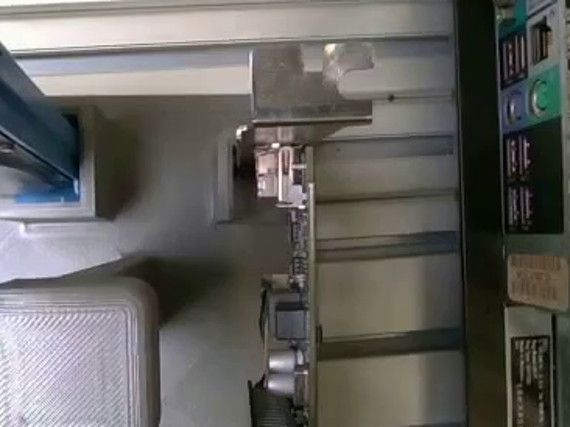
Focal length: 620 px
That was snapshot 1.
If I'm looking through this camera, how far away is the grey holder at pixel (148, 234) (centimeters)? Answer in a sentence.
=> I'd say 23.3 cm.
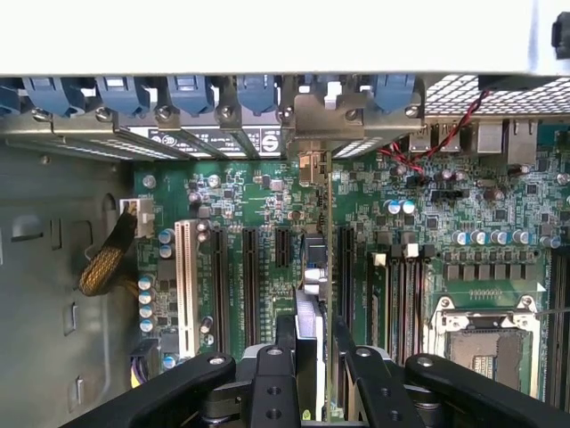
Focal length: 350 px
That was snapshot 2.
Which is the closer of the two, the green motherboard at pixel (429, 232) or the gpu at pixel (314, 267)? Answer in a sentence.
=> The gpu is nearer.
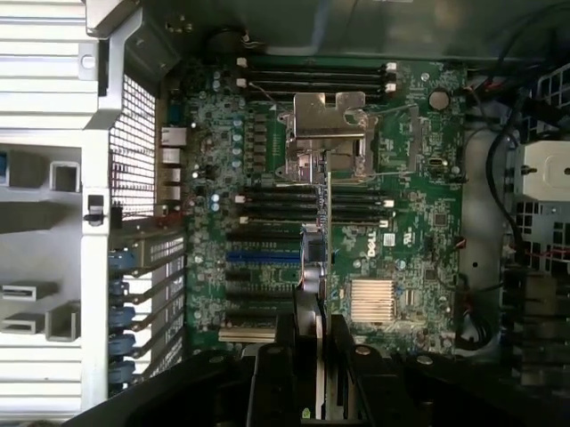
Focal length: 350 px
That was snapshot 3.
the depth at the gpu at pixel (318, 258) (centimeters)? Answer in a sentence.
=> Its depth is about 14.4 cm.
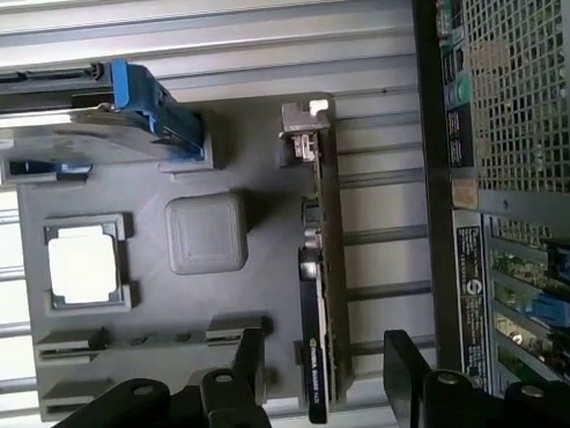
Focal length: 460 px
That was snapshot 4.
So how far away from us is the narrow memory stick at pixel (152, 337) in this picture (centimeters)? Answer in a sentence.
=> It's about 30.8 cm away.
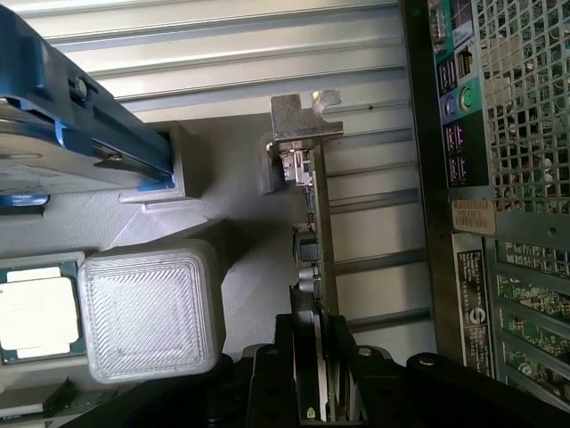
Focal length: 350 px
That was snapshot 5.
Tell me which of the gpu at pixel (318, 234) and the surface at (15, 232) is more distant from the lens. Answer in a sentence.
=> The surface at (15, 232) is further away.
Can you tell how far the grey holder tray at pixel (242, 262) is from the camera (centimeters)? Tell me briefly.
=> About 21.6 cm.
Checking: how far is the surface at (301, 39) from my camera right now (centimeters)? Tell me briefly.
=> Roughly 21.9 cm.
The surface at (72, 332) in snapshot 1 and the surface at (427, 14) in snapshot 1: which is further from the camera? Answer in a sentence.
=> The surface at (427, 14) in snapshot 1 sits farther back.
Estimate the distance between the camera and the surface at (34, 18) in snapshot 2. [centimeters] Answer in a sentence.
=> It's roughly 7.1 cm from the lens.
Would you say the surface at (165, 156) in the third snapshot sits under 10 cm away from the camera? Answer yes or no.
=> No.
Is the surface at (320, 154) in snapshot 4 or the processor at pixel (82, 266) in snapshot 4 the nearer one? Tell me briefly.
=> Closer: the surface at (320, 154) in snapshot 4
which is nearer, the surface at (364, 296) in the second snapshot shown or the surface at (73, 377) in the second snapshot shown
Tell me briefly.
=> The surface at (73, 377) in the second snapshot shown.
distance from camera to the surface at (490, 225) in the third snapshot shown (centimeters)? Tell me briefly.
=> 37.2 cm or so.
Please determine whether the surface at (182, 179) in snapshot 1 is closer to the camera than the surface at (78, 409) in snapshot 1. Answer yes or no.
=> No.
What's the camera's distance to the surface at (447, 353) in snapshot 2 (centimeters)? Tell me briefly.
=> Approximately 23.4 cm.
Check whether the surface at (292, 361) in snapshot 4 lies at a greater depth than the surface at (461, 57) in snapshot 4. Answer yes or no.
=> Yes.
